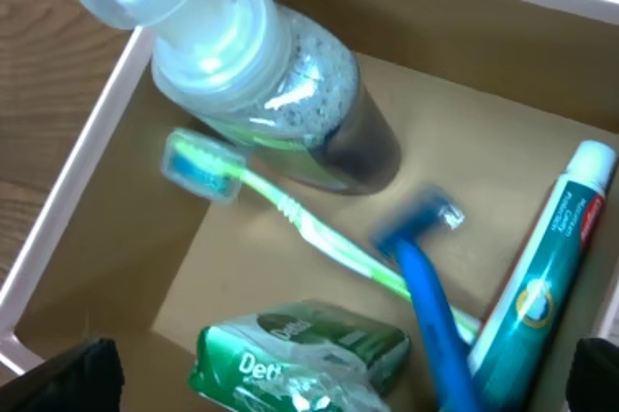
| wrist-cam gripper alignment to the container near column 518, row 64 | Right by 7.6 centimeters; up by 2.0 centimeters |
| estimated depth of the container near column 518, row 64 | 22.5 centimeters |
